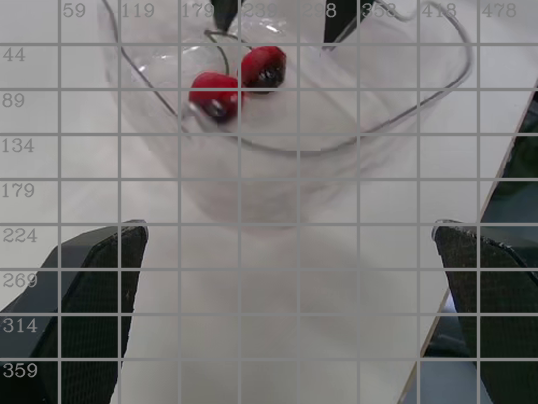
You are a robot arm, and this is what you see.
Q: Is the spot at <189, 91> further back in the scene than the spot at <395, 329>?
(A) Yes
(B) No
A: A
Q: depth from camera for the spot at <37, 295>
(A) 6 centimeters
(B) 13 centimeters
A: A
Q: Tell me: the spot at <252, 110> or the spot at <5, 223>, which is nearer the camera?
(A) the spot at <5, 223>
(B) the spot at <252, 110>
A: A
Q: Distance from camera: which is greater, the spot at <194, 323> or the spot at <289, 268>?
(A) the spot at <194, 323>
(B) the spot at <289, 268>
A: B
